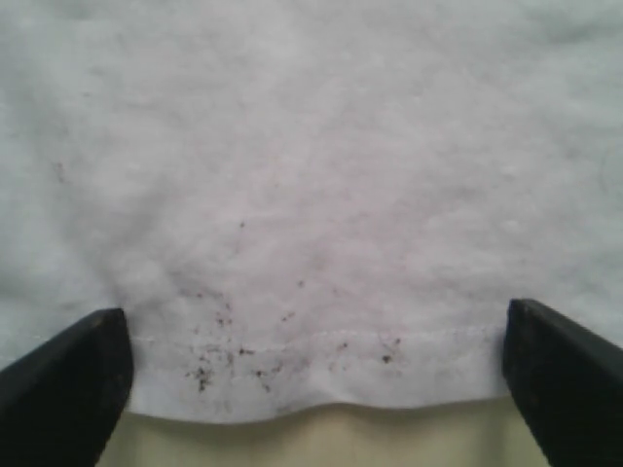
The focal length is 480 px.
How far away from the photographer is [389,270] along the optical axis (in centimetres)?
12.3

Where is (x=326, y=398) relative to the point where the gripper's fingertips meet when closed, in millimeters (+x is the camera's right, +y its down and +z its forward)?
(2, 14, -1)

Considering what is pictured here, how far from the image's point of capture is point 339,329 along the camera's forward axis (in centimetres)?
12.3

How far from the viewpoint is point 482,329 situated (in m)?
0.123

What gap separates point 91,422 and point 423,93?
10.8 cm

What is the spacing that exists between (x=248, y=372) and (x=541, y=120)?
3.84 inches

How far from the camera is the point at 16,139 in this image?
11.8 cm

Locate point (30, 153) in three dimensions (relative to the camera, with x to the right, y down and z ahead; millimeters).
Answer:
(-68, -14, 118)

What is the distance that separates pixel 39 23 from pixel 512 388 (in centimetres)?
14.3

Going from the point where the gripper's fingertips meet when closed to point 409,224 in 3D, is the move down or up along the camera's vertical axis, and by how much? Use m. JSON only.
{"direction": "up", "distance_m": 0.029}

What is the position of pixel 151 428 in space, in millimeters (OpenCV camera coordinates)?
(-40, 54, 121)

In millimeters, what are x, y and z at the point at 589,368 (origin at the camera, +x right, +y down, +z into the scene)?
(50, 28, 87)

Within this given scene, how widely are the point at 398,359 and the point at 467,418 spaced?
2.5 cm

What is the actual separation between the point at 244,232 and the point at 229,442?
0.054m

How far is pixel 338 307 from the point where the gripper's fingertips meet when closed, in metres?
0.010

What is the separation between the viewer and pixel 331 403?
12.1 cm

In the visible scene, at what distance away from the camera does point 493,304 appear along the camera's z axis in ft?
0.406

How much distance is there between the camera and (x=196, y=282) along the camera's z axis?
4.65 inches

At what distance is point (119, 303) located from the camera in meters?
0.119

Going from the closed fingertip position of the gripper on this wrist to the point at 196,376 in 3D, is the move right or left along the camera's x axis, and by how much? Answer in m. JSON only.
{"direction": "left", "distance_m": 0.029}

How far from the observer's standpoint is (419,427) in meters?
0.124

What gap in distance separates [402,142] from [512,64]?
34mm
